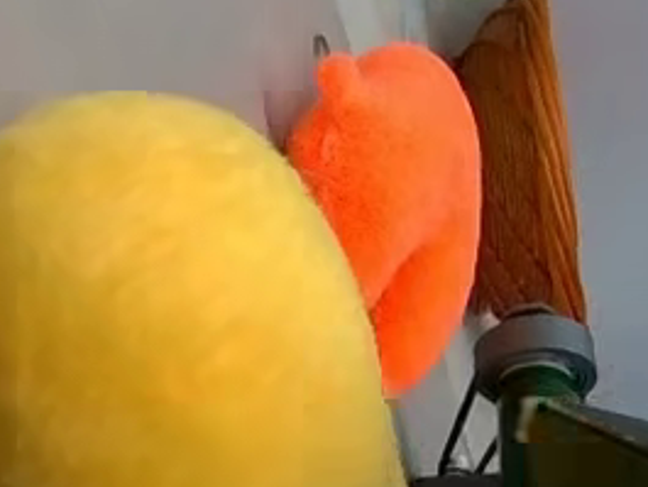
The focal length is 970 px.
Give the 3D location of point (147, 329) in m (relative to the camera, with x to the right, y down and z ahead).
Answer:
(-0.015, 0.007, 0.082)

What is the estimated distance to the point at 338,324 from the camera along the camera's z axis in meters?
0.095

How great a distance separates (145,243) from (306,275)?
0.056 ft

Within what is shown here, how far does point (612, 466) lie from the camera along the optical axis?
0.094 metres

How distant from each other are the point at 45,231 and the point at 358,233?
6.58 inches

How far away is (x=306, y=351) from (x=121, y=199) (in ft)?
0.072

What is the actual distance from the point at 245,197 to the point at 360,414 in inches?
0.94

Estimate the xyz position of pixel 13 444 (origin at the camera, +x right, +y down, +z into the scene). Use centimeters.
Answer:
(-2.8, 1.8, 8.2)

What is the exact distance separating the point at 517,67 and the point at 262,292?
48.9 cm

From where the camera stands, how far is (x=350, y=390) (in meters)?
0.094

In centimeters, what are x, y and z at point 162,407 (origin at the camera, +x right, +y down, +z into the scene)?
(-1.4, 1.4, 8.2)

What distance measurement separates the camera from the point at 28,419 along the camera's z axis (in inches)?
3.22

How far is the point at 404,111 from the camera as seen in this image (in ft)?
0.854

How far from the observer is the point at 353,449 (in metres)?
0.093

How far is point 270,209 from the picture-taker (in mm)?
95

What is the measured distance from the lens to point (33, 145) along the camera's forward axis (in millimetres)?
89

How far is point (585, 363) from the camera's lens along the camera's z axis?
1.106ft
